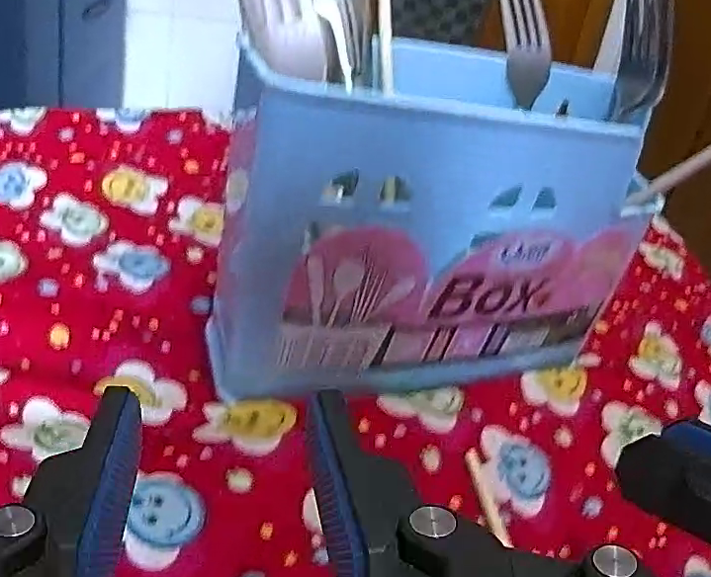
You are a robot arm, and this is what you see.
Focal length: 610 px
Q1. From the camera's point of view, which is nearer: point <136, 77> or point <339, 323>? Tell me briefly.
A1. Point <339, 323> is closest.

Q2. Point <487, 327> — depth? Tell me briefly.
A2. Close to 25.2 centimetres.

Q3. So how far is point <339, 323> from point <2, 213>? Tell me briefly.
A3. About 21.1 centimetres apart.

Q4. Along the optical axis, what's the offset from point <161, 479> to point <2, 213>? Tell me briefly.
A4. by 10.5 centimetres

